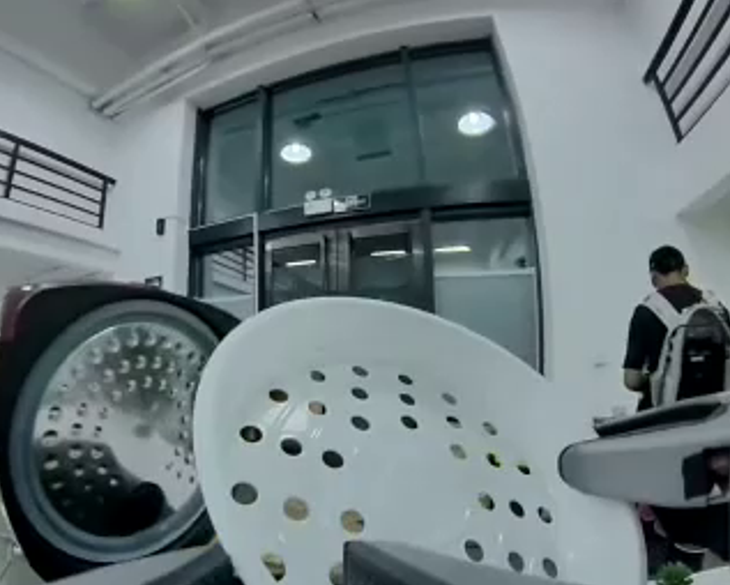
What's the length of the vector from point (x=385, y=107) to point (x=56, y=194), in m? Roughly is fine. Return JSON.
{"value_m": 3.8}
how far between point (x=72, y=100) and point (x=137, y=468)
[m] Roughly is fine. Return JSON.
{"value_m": 5.4}
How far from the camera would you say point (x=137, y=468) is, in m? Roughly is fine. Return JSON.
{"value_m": 0.2}
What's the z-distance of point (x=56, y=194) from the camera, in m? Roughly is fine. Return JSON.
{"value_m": 3.1}
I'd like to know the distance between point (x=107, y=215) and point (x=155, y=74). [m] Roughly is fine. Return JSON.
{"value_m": 1.9}
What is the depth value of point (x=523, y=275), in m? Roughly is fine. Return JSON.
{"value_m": 3.0}
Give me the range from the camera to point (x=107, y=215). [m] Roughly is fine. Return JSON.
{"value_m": 3.8}
